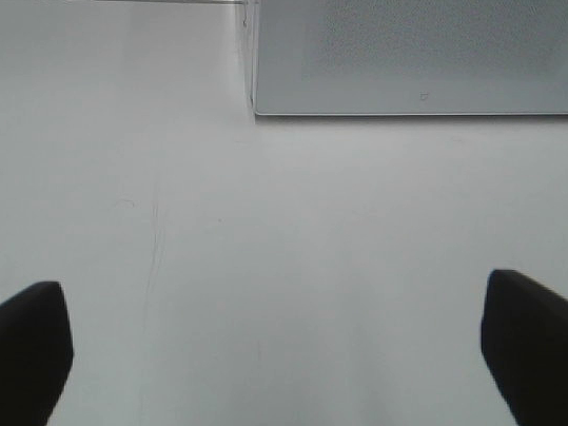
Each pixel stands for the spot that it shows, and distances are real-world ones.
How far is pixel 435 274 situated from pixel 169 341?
0.706 ft

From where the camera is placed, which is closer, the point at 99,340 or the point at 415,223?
the point at 99,340

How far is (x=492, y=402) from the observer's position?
36.6cm

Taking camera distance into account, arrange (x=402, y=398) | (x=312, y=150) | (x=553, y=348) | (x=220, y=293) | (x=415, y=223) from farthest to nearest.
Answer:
(x=312, y=150) > (x=415, y=223) > (x=220, y=293) > (x=402, y=398) > (x=553, y=348)

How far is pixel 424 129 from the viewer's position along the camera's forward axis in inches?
21.26

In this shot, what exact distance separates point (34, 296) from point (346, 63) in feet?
1.370

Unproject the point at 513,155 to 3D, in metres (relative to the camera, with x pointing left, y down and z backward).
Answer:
(-0.230, -0.058, -0.522)

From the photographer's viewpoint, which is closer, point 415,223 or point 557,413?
point 557,413

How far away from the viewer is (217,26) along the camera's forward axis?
645 millimetres

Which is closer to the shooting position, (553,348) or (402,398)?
(553,348)

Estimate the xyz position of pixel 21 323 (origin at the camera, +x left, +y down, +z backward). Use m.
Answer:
(0.050, 0.021, -0.101)

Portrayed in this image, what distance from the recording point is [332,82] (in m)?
0.495

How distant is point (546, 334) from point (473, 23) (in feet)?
1.393

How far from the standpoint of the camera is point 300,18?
437 millimetres

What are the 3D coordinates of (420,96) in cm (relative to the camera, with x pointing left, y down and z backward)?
(-13.8, -11.7, -51.9)

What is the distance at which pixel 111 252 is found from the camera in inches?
16.74

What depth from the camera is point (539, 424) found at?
10.4cm

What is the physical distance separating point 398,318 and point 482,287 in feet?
0.253

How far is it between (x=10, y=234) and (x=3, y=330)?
1.241ft

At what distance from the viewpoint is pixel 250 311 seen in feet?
1.306

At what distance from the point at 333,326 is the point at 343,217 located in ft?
0.346

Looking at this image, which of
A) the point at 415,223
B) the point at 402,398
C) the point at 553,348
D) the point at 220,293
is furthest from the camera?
the point at 415,223

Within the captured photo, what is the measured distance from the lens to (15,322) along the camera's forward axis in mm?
99
